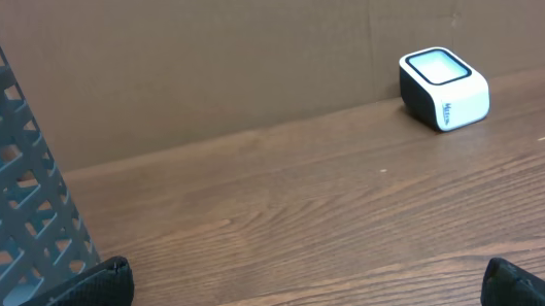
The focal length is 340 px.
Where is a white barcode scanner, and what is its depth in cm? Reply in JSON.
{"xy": [444, 91], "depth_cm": 46.1}
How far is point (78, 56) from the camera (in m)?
0.56
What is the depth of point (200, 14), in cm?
54.1
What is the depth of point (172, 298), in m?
0.32
